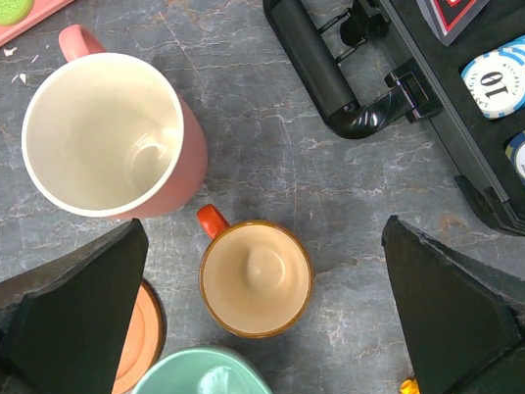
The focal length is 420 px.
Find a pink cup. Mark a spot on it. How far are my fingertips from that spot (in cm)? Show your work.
Where the fingertips would meet: at (263, 229), depth ~ 15.0 cm
Pink cup: at (105, 136), depth ~ 26.3 cm
Forward = object depth - fingertip depth = 26.3 - 15.0 = 11.3 cm
Right of the fingertips ~ -10.0 cm
Down from the fingertips ~ -4.5 cm
Total distance = sqrt(forward**2 + right**2 + down**2) = sqrt(11.3**2 + (-10.0)**2 + (-4.5)**2) = 15.7 cm
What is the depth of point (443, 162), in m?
0.29
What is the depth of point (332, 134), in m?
0.30
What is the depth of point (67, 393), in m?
0.09
